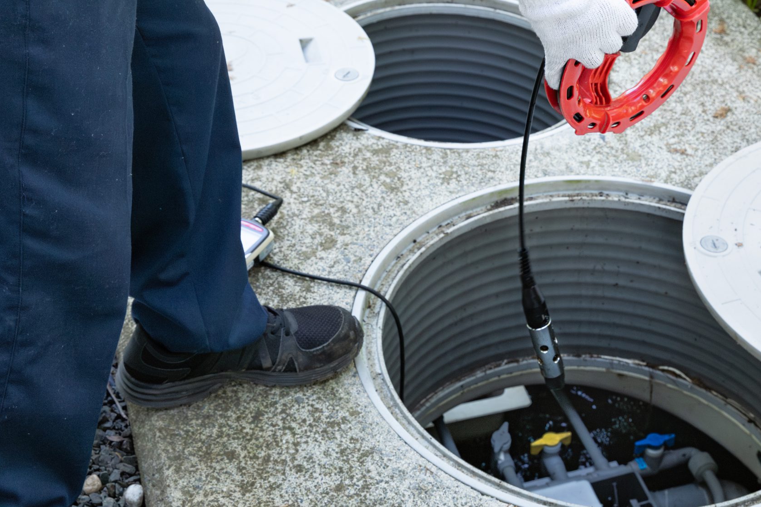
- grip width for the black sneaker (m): 0.09
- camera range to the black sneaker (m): 1.68
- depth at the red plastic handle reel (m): 1.78
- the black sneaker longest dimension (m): 0.29
